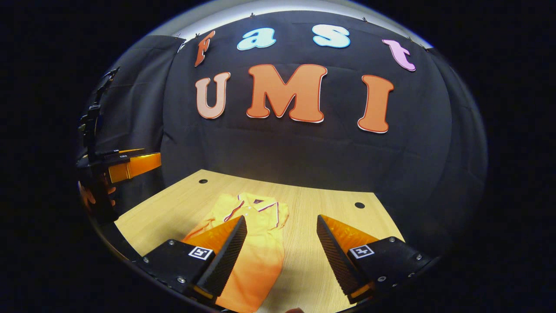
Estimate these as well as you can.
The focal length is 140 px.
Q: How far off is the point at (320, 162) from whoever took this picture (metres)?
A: Estimated at 0.675 m.
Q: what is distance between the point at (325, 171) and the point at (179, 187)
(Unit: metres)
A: Approximately 0.805 m.
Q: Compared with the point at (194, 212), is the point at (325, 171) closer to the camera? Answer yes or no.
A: no
